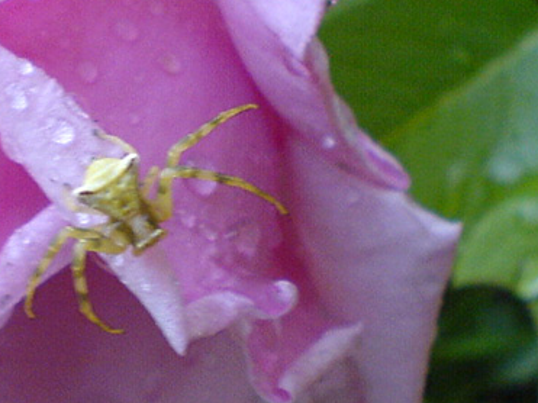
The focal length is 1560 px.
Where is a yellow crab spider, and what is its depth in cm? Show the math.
Pixel: (129, 206)
Edges: (23, 302), (254, 106)
Span in the image = √((254 − 23)² + (302 − 106)²) = 303 px
Physical span ≈ 1.8 cm
Distance from the camera = focal length × physical span ÷ span in the image = 1560 × 1.8 ÷ 303 = 9.3 cm
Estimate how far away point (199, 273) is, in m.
0.099
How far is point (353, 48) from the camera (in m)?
0.145
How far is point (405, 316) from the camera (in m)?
0.109
